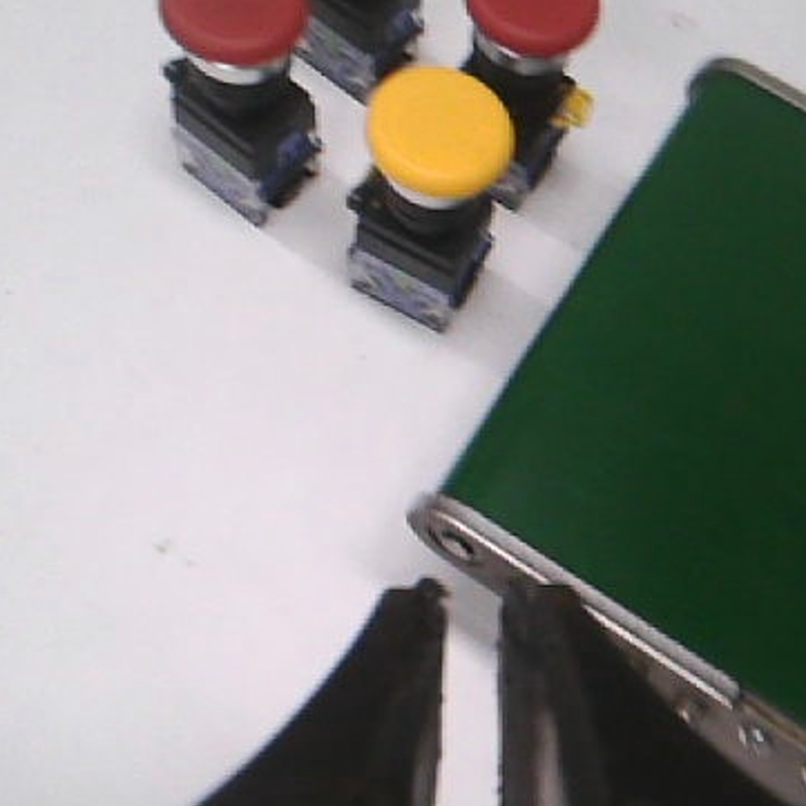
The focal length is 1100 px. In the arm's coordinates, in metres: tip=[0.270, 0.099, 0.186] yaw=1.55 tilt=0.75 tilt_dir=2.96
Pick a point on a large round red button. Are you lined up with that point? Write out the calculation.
Large round red button: at (233, 3)
Where the gripper would land if it went straight down: (343, 799)
Gap right in the image ≈ -0.046 m
Gap up in the image ≈ 0.191 m
Image right, in the arm's axes = (cos(yaw), sin(yaw)) = (cos(1.55), sin(1.55)) = (0.021, 1.000)
Image up, in the arm's axes = (-sin(yaw), cos(yaw)) = (-1.000, 0.021)
Move = gap right × image right + gap up × image up = -0.046 × (0.021, 1.000) + 0.191 × (-1.000, 0.021) = (-0.192, -0.042) m
New position = tip + move = (0.270, 0.099) + (-0.192, -0.042) = (0.078, 0.057) m
Distance to move = √((-0.192)² + (-0.042)²) = 0.197 m
Lined up (within 0.02 m)? 0.197 ≥ 0.02, so no
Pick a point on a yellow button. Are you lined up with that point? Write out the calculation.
Yellow button: at (440, 130)
Where the gripper would land if it went straight down: (343, 799)
Gap right in the image ≈ 0.009 m
Gap up in the image ≈ 0.158 m
Image right, in the arm's axes = (cos(yaw), sin(yaw)) = (cos(1.55), sin(1.55)) = (0.021, 1.000)
Image up, in the arm's axes = (-sin(yaw), cos(yaw)) = (-1.000, 0.021)
Move = gap right × image right + gap up × image up = 0.009 × (0.021, 1.000) + 0.158 × (-1.000, 0.021) = (-0.158, 0.012) m
New position = tip + move = (0.270, 0.099) + (-0.158, 0.012) = (0.112, 0.111) m
Distance to move = √((-0.158)² + 0.012²) = 0.158 m
Lined up (within 0.02 m)? 0.158 ≥ 0.02, so no
